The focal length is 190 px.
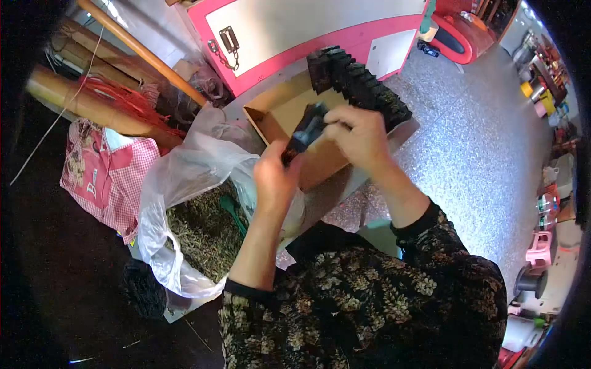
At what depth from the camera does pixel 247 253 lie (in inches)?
10.41

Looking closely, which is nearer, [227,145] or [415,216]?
[415,216]

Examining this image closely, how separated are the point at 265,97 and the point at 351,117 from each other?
323 millimetres

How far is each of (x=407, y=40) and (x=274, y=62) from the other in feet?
3.395

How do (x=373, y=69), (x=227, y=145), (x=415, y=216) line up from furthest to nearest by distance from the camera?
(x=373, y=69)
(x=227, y=145)
(x=415, y=216)

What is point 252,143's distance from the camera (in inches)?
17.02

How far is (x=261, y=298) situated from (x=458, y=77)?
2.467m

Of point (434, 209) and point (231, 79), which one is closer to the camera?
point (434, 209)

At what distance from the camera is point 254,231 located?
0.275m

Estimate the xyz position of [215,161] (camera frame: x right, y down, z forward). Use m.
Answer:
(-0.184, -0.047, 0.380)

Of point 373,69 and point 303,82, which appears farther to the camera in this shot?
point 373,69

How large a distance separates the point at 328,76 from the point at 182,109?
70.4 cm

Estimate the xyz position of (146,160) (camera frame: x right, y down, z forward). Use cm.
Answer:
(-50.4, -7.3, 46.0)

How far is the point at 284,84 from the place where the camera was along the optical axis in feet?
1.539

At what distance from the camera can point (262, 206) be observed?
0.281 m

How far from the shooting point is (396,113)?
380 mm

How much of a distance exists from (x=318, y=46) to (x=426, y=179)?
986mm

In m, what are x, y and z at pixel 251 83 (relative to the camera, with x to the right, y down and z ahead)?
(-0.166, -0.335, 0.562)

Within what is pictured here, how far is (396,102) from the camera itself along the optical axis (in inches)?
14.87

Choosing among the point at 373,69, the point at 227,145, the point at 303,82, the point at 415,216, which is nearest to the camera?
the point at 415,216

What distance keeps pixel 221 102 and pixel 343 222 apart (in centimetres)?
88.2

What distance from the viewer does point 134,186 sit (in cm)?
45.2

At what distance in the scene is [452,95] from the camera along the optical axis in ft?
3.916
